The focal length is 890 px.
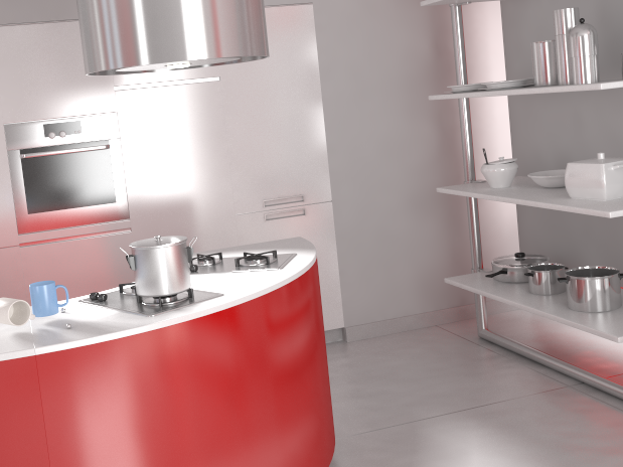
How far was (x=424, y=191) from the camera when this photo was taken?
5517 mm

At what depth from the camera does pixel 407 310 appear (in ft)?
18.3

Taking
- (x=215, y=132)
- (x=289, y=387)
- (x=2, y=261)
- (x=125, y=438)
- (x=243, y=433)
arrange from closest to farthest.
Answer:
(x=125, y=438)
(x=243, y=433)
(x=289, y=387)
(x=2, y=261)
(x=215, y=132)

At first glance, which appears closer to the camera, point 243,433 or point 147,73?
point 243,433

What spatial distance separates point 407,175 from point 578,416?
197 centimetres

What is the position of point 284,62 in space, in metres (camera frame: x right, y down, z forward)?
(-0.16, -0.99, 5.13)

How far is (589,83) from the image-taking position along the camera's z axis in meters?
3.71

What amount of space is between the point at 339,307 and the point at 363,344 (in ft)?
0.86

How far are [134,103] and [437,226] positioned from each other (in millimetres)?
2012

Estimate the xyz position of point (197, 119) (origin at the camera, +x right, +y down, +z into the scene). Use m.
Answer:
(-0.64, -0.65, 5.00)

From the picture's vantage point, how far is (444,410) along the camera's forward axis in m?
4.19

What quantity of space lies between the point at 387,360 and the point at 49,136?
2214 millimetres

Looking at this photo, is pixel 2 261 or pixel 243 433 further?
pixel 2 261

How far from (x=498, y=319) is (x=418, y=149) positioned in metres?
1.18

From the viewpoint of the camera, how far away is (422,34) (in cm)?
539

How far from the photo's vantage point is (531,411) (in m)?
4.08

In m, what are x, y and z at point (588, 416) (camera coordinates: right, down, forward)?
(1.20, 0.79, 3.96)

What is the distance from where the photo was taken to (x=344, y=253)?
539 cm

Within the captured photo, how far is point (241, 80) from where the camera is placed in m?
5.05

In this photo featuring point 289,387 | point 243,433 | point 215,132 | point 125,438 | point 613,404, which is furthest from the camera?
point 215,132

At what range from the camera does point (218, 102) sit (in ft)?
16.5

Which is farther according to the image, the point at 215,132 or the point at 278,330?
the point at 215,132

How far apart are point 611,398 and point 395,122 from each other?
2077mm
